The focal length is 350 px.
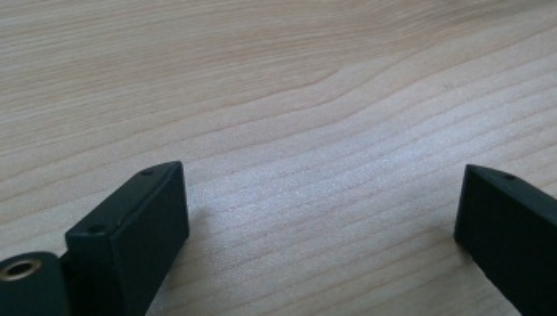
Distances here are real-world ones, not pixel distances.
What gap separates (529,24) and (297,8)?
0.099 metres

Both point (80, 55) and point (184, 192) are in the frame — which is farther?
point (80, 55)

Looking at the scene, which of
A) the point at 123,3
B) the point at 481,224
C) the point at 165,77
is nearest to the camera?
the point at 481,224

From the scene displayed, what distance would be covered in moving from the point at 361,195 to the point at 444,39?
8.0cm

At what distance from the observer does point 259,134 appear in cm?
11.9

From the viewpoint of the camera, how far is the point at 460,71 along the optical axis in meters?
0.132

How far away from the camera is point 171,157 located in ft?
0.380

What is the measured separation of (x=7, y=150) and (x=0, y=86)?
0.030 m

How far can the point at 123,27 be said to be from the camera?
146 millimetres

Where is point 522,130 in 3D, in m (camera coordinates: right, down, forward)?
(0.086, -0.010, 0.119)

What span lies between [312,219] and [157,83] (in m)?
0.077

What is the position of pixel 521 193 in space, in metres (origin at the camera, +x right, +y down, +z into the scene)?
(0.052, 0.008, 0.072)

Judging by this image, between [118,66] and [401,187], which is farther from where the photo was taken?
[118,66]

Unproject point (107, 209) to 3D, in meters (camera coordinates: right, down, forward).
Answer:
(-0.033, 0.010, 0.068)

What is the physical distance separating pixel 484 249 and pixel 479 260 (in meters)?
0.012

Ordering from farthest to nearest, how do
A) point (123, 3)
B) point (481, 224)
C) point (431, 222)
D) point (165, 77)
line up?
point (123, 3) → point (165, 77) → point (431, 222) → point (481, 224)

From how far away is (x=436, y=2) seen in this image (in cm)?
15.1

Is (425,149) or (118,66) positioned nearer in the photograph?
(425,149)

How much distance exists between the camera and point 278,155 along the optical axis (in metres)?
0.115

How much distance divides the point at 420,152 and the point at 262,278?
66 mm

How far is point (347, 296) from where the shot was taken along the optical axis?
0.094 m

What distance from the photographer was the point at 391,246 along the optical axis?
0.100m

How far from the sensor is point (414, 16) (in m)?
0.147
